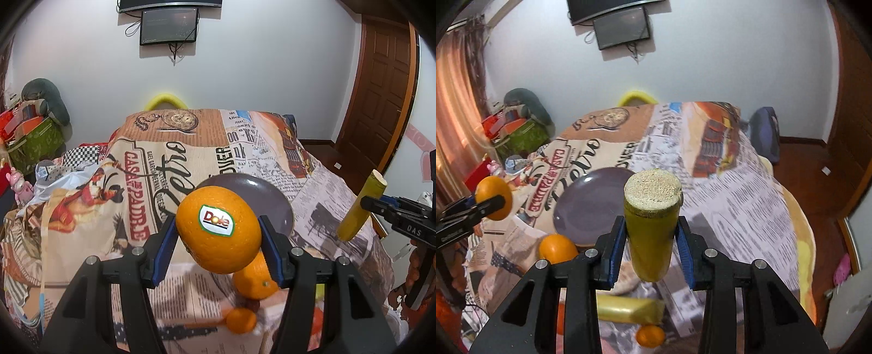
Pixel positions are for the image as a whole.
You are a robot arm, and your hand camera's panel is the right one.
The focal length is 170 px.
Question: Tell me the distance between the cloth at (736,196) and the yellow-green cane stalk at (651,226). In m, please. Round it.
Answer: 0.24

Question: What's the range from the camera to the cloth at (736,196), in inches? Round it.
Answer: 11

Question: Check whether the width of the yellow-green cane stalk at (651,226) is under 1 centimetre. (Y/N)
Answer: N

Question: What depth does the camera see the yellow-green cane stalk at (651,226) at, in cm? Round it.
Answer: 9

